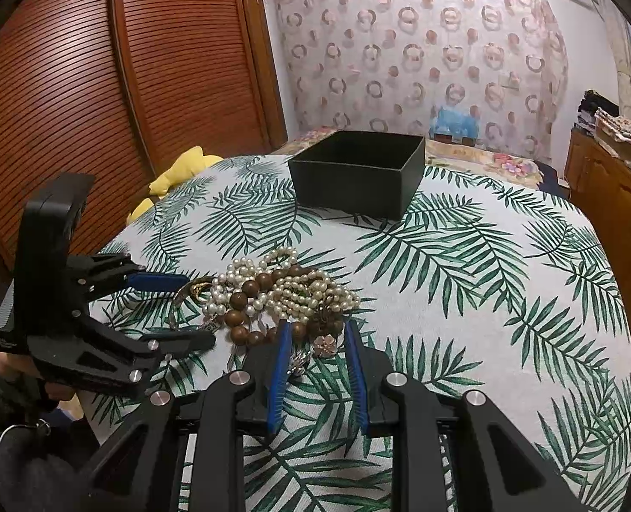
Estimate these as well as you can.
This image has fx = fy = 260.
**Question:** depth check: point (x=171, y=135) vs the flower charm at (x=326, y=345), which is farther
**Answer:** point (x=171, y=135)

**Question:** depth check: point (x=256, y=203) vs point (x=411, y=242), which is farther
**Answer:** point (x=256, y=203)

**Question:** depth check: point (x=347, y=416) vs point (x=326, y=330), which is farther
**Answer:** point (x=326, y=330)

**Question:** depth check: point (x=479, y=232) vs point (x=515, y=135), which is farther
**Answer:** point (x=515, y=135)

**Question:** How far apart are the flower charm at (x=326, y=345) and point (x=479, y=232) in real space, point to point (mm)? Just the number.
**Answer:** 190

